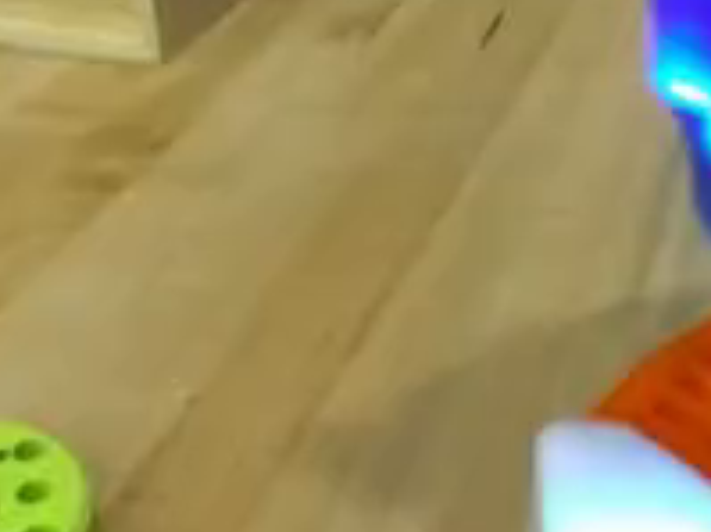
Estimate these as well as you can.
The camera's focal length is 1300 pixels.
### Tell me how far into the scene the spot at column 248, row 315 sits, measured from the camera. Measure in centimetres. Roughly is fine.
Roughly 48 centimetres

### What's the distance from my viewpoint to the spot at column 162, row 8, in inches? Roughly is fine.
Roughly 26 inches

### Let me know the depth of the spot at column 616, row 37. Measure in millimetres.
Roughly 671 millimetres

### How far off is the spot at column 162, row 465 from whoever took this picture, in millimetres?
Roughly 419 millimetres

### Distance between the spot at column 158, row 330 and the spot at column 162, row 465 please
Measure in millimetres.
Roughly 73 millimetres

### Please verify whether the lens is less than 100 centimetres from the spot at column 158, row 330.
Yes

